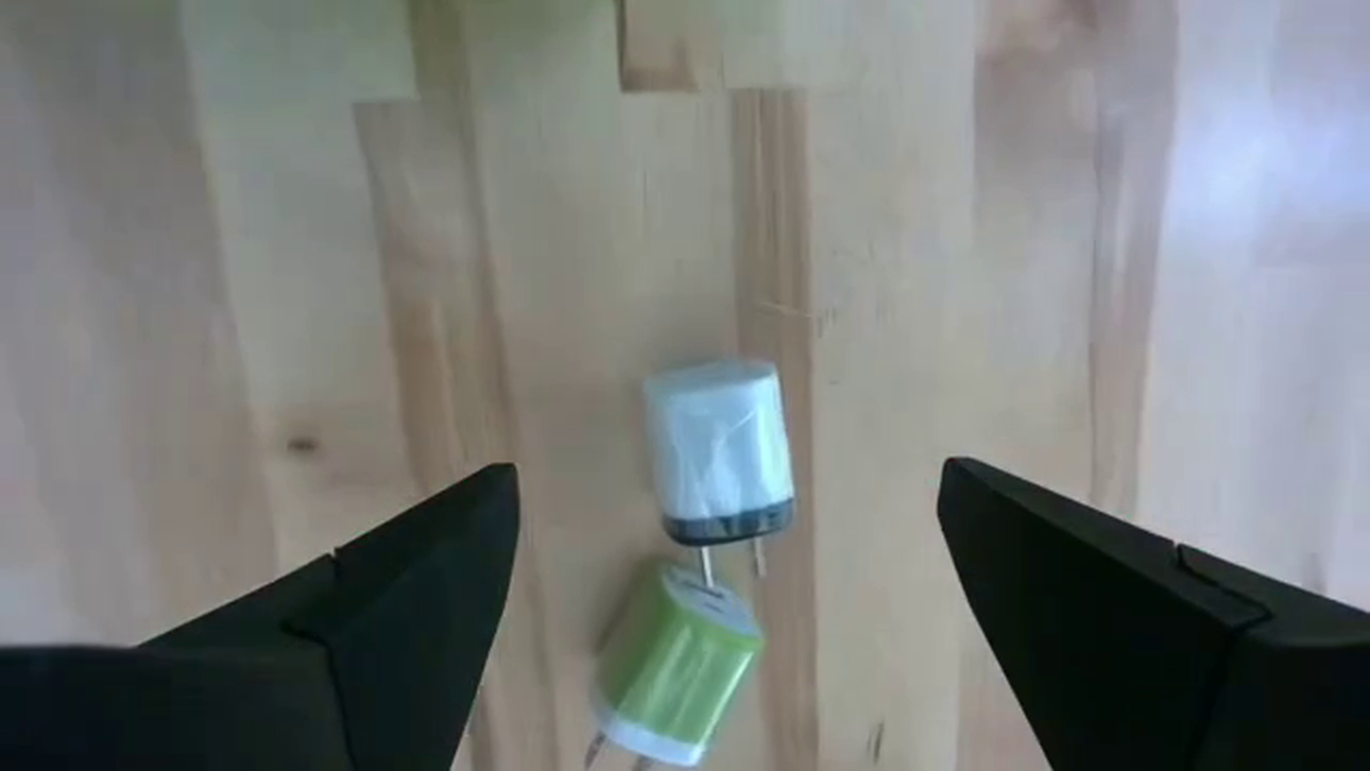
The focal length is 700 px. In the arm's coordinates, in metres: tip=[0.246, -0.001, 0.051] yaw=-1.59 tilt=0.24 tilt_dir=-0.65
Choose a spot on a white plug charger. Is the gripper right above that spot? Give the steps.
White plug charger: at (720, 452)
Going straight down, the gripper lands at: (704, 441)
Offset right in the image: about 0.003 m
Offset up in the image: about -0.003 m
Image right, in the arm's axes = (cos(yaw), sin(yaw)) = (cos(-1.59), sin(-1.59)) = (-0.019, -1.000)
Image up, in the arm's axes = (-sin(yaw), cos(yaw)) = (1.000, -0.019)
Move = offset right * image right + offset up * image up = 0.003 * (-0.019, -1.000) + (-0.003) * (1.000, -0.019) = (-0.003, -0.003) m
New position = tip + move = (0.246, -0.001) + (-0.003, -0.003) = (0.243, -0.004) m
Distance to move = sqrt((-0.003)^2 + (-0.003)^2) = 0.004 m
Lined up (within 0.02 m)? 0.004 < 0.02, so yes
